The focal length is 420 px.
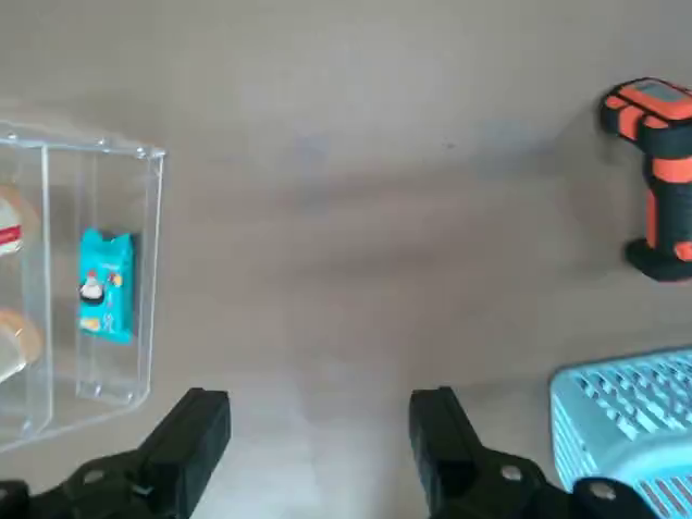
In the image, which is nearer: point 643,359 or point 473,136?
point 473,136

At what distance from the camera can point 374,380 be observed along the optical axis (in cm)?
52.6

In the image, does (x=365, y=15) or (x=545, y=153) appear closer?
(x=365, y=15)

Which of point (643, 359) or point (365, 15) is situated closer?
point (365, 15)

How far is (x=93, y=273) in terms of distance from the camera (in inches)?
17.97

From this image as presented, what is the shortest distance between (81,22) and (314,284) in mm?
354

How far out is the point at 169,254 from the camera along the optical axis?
48.4cm

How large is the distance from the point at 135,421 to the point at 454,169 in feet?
1.684

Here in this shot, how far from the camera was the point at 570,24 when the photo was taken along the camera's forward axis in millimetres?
407

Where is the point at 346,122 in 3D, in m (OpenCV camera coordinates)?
(0.001, -0.142, 0.438)

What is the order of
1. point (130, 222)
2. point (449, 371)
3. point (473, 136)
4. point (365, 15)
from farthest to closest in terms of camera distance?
1. point (449, 371)
2. point (130, 222)
3. point (473, 136)
4. point (365, 15)

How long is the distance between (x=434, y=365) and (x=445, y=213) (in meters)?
0.189

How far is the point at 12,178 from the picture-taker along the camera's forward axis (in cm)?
46.0

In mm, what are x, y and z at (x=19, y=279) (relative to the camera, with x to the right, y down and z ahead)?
(-386, 23, 496)

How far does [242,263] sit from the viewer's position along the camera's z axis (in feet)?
1.593

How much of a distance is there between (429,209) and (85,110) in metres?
0.378

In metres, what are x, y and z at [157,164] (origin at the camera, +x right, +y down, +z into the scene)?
(-0.204, -0.102, 0.455)

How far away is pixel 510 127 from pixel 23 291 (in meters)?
0.586

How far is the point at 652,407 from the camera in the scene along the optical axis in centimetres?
40.2

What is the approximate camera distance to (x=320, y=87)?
42.9 cm

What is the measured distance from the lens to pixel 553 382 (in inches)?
20.19

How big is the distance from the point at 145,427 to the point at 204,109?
41.5cm

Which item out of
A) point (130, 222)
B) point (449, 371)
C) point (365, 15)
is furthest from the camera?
point (449, 371)
